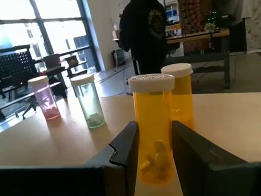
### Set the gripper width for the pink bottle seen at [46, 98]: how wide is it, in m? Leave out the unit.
0.023

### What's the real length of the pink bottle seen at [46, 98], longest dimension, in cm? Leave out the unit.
6.6

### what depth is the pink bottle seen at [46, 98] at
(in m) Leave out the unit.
0.258

